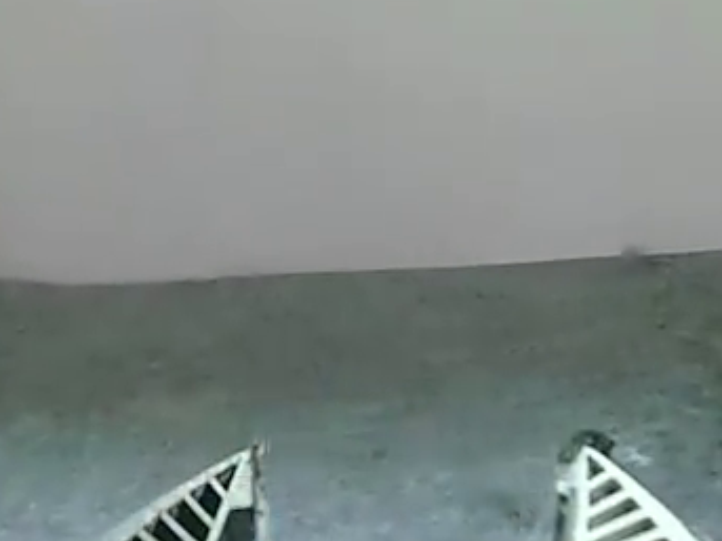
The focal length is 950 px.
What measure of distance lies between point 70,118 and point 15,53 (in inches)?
1.77

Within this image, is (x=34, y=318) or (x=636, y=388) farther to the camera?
(x=34, y=318)

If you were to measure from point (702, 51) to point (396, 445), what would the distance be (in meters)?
0.221

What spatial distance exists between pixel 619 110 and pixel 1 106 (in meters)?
0.341

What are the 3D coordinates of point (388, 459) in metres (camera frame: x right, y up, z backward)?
(0.012, -0.081, -0.405)

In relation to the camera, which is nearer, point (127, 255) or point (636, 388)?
point (636, 388)

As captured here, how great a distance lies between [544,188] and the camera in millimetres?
497

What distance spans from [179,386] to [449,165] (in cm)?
18.0

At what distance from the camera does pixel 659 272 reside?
48.5 cm

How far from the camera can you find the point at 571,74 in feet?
1.525

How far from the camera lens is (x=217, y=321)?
0.531 metres

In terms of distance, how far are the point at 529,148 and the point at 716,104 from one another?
85 mm

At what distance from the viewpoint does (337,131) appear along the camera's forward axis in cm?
50.7

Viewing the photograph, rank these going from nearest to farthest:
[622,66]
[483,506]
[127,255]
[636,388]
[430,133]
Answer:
[483,506] → [636,388] → [622,66] → [430,133] → [127,255]

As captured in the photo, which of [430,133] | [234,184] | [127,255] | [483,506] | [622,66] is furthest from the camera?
[127,255]

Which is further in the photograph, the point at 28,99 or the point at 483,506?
the point at 28,99

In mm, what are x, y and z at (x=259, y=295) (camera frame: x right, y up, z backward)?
(-58, -14, -544)

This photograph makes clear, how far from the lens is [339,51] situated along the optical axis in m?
0.484

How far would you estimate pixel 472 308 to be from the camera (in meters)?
0.491

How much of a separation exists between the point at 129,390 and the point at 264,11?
20.5 cm

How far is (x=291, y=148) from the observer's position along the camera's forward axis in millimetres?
518

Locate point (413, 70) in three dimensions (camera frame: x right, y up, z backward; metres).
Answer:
(0.025, 0.098, -0.481)

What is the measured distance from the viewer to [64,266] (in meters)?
0.603
